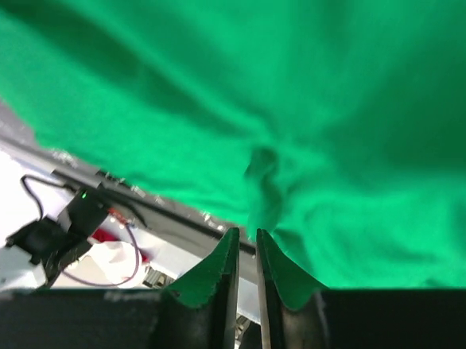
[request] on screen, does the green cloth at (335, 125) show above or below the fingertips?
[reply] above
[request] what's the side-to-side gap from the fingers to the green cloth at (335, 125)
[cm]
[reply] 4.2 cm right
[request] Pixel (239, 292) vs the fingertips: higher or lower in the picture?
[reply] lower
